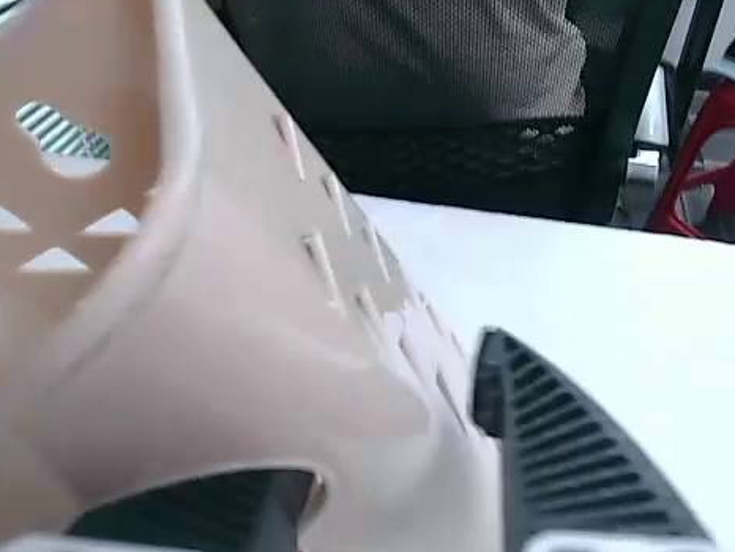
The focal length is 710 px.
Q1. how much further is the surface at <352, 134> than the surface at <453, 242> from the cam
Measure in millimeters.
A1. roughly 242 millimetres

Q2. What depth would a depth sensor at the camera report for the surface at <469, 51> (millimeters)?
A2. roughly 561 millimetres

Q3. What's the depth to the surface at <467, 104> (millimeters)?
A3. roughly 606 millimetres

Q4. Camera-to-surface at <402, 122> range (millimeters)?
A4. roughly 633 millimetres

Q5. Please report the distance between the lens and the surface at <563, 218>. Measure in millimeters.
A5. roughly 694 millimetres

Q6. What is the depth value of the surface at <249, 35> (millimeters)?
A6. roughly 604 millimetres

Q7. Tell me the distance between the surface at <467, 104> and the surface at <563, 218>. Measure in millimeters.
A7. roughly 167 millimetres

